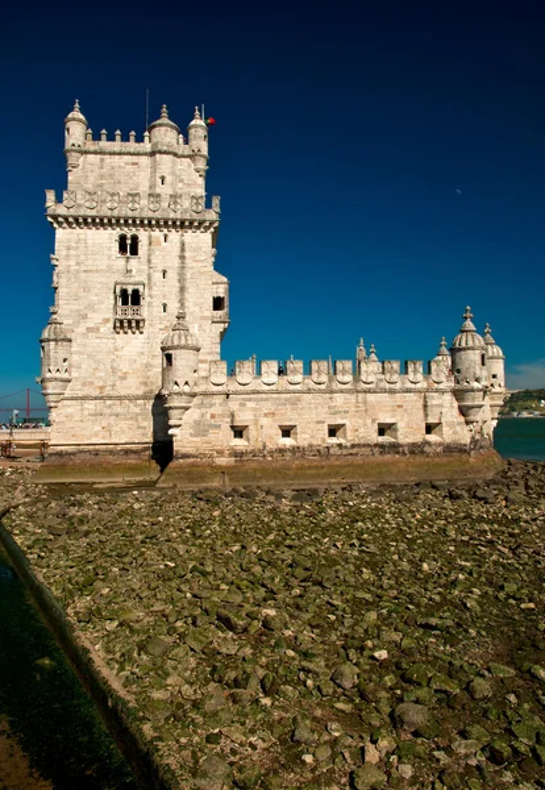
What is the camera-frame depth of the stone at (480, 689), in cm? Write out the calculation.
Opposite edges: (469, 688), (492, 688)
True size parallel to the image plane ≈ 28.4 cm
Size in pixels = 492 - 469 = 23 px
Focal length ≈ 540 px
Depth = focal length * true size / size in pixels = 540 * 28.4 / 23 = 666.8 cm
